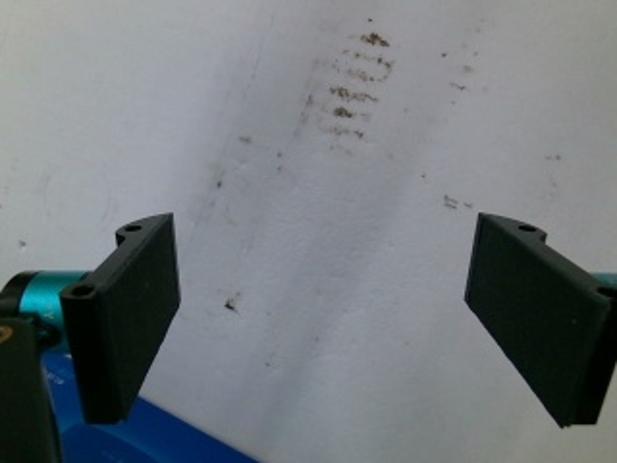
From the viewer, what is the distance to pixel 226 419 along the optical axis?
0.846ft

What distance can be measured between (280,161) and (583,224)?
172mm

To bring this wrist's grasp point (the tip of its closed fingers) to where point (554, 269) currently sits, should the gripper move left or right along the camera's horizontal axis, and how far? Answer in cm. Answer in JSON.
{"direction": "right", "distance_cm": 4.2}

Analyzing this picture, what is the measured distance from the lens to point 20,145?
27.4cm

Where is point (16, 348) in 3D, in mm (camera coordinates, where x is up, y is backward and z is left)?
(-18, -60, 44)

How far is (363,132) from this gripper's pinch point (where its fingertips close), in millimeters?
150

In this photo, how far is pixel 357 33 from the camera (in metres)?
0.245

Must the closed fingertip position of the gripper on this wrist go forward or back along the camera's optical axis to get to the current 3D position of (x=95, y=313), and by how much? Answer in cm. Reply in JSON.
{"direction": "back", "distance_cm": 4.5}

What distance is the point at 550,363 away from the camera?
0.082 m

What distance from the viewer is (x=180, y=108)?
25.9cm

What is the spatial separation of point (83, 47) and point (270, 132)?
5.54 inches

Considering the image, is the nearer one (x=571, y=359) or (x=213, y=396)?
(x=571, y=359)

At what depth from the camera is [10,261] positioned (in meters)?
0.277

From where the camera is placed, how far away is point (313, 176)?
0.250 metres

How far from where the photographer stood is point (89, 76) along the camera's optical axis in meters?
0.266

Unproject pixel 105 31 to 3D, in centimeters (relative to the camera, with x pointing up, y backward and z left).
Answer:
(13.1, -26.4, 13.3)

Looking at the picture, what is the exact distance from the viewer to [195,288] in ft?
0.852

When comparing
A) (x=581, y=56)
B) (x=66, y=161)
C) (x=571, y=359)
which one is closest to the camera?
(x=571, y=359)

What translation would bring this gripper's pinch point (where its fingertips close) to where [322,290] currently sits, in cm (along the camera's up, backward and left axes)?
(-2.9, -13.8, -0.4)

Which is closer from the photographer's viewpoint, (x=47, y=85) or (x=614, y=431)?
(x=614, y=431)

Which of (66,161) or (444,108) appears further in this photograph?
(66,161)

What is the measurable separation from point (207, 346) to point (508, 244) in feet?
0.682

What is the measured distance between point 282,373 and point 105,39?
243mm

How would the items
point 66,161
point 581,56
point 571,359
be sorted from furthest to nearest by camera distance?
point 66,161
point 581,56
point 571,359

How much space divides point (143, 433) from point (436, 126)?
0.801ft

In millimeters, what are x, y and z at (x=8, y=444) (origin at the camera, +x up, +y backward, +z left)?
(-24, -46, 34)

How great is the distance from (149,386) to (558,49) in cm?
31.3
